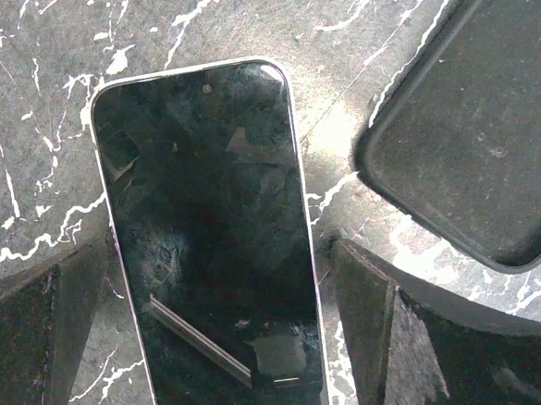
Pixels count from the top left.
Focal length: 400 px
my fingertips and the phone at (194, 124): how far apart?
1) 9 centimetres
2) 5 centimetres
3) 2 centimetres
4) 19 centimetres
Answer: 2)
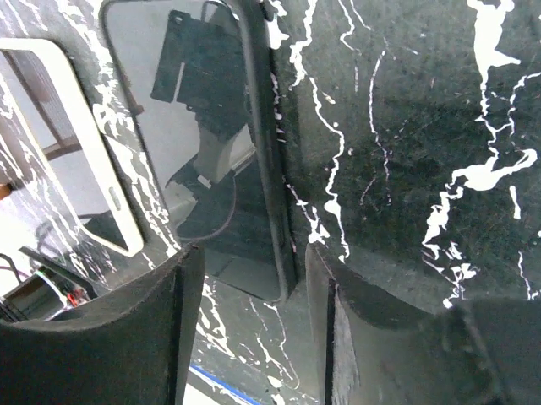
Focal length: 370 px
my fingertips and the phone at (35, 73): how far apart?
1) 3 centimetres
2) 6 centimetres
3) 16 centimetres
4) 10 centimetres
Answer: 3)
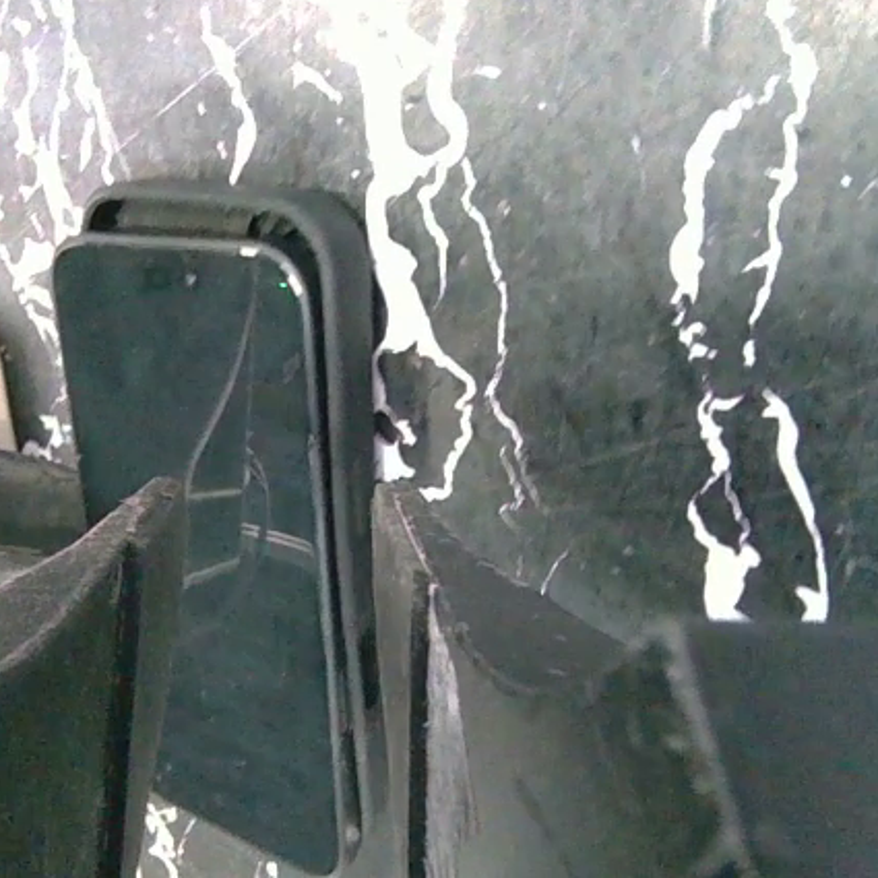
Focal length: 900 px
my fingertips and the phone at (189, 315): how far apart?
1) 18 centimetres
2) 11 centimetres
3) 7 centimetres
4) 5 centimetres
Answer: 4)
